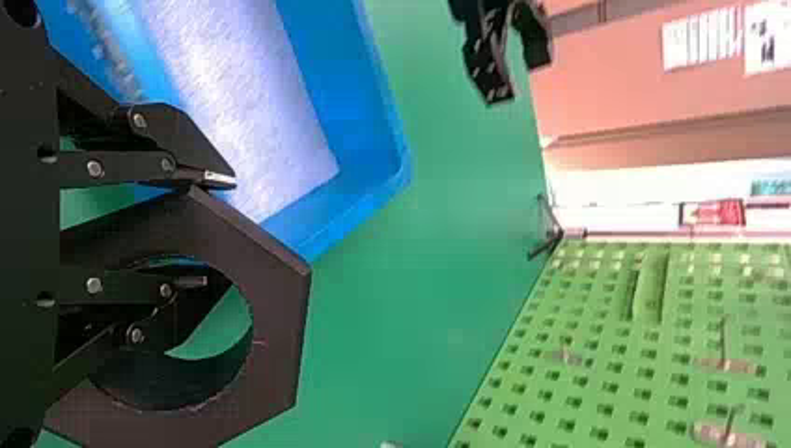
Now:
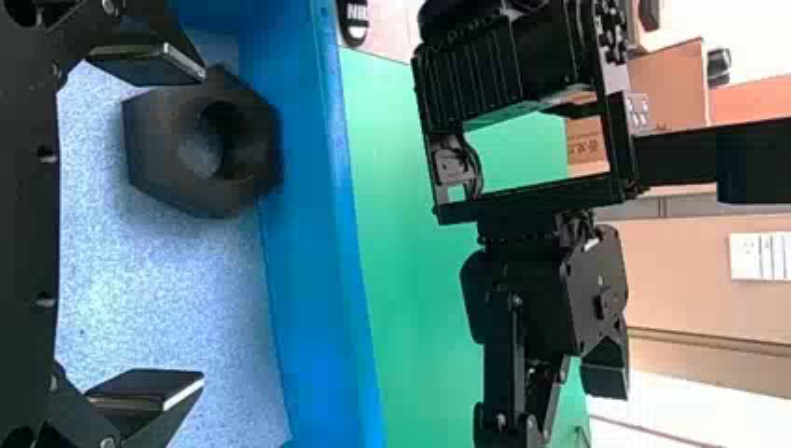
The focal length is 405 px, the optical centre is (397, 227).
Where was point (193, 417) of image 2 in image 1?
[276, 149]
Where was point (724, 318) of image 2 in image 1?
[658, 107]
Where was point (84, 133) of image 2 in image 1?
out of view
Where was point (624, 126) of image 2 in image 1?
out of view
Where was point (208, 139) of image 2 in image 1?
out of view
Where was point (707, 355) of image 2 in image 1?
[645, 143]
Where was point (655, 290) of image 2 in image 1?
[600, 95]
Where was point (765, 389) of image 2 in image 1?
[689, 159]
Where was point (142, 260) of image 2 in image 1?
[213, 35]
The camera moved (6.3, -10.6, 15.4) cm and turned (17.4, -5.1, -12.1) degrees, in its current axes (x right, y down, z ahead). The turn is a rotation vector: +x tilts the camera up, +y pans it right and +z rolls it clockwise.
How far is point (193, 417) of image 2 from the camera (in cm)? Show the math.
In image 1: (276, 149)
Lens distortion: small
Without the rotation = (276, 149) rotated by (-17.4, 5.1, 12.1) degrees = (322, 254)
Disparity in y = 254 - 417 = -163 px
Pixels from centre = 254 - 227 = 27 px
Depth = (focal length * move down - pixels from centre * move ahead) / disparity = (405 * (-10.6) - 27 * 15.4) / (-163) = (-4293 - 415.8) / (-163) = -4708.8 / (-163) = 28.9 cm
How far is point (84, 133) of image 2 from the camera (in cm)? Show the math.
In image 1: out of view, so can't triangulate
Depth ≈ 24.3 cm
